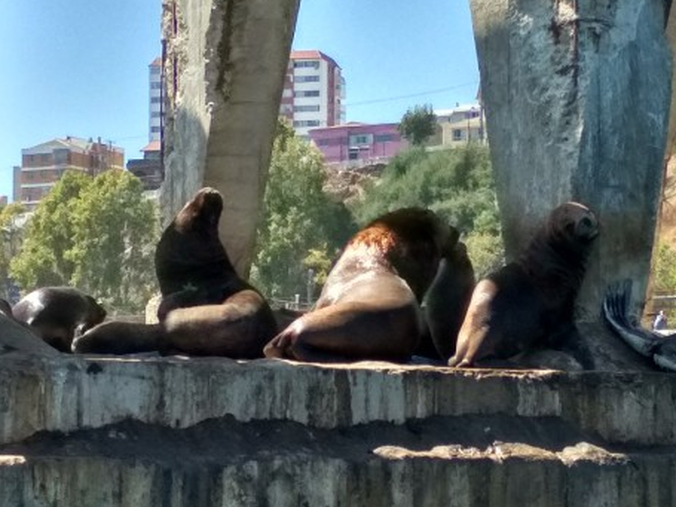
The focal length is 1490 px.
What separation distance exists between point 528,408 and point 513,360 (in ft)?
2.91

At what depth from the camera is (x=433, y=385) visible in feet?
23.3

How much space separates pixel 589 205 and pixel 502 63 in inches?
41.7

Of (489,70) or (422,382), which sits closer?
(422,382)

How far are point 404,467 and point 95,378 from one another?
1418mm

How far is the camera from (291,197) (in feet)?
208

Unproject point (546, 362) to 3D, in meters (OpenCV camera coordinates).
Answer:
(1.15, 0.60, 8.20)

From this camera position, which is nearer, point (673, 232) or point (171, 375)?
point (171, 375)

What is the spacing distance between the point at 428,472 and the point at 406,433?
0.34 m

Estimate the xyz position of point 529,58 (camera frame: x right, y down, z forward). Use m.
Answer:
(1.12, -1.14, 8.77)

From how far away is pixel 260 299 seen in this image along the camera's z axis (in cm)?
866

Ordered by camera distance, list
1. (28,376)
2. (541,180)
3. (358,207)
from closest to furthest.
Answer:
(28,376)
(541,180)
(358,207)

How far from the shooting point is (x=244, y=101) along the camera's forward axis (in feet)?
37.4

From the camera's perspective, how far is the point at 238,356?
8182mm

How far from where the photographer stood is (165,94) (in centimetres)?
1238

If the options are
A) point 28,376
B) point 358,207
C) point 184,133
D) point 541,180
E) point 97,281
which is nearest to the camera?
point 28,376

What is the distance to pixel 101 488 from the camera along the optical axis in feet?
19.4

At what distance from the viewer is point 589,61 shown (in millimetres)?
8588

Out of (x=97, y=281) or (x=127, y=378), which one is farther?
(x=97, y=281)

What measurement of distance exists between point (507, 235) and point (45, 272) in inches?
2181

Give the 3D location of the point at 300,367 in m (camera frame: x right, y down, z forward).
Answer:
(-0.17, 0.52, 6.76)

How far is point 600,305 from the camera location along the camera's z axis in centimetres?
870

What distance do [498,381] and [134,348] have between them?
2245 mm
